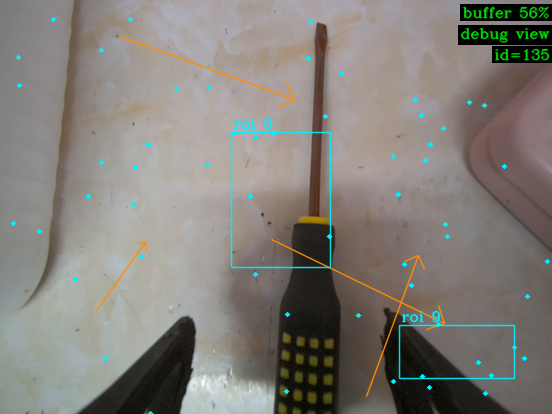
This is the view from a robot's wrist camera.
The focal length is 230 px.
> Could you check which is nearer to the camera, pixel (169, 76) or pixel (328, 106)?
Should be pixel (328, 106).
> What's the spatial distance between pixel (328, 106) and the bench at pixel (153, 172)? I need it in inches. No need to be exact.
Somewhere around 4 inches.
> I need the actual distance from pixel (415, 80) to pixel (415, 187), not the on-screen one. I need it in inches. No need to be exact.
Looks like 2 inches.
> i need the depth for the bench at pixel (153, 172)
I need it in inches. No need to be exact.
It's roughly 5 inches from the lens.
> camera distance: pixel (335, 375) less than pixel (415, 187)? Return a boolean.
true
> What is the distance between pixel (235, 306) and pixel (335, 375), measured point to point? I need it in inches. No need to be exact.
approx 2 inches
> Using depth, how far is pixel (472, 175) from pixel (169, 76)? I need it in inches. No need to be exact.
Approximately 7 inches.
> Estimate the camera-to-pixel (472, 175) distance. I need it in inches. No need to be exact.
About 4 inches.
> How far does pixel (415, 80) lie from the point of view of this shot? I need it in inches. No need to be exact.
About 4 inches.
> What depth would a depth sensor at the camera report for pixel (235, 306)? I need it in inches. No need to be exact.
The depth is 5 inches.
